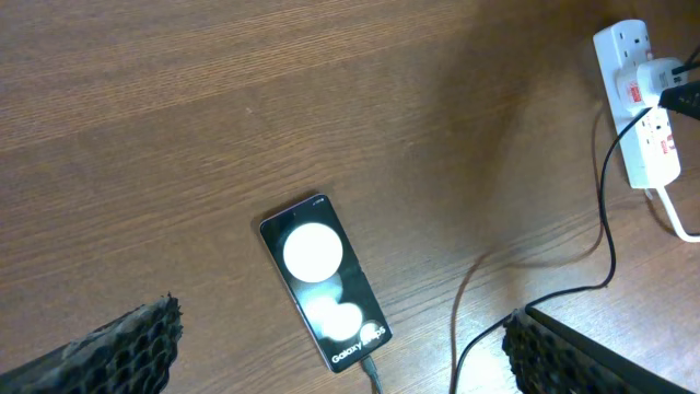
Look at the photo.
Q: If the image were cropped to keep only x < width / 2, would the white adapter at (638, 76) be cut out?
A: yes
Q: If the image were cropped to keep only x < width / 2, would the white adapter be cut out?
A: yes
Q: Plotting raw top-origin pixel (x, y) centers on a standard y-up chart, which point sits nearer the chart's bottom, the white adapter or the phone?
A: the white adapter
